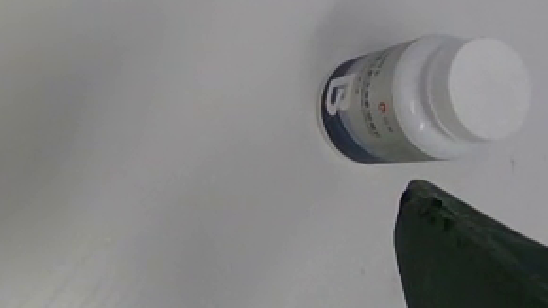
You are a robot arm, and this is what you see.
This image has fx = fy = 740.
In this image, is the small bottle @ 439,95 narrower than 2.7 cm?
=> Nope
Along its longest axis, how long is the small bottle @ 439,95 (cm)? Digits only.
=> 9.1
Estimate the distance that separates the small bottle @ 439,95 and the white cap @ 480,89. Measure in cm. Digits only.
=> 1.5
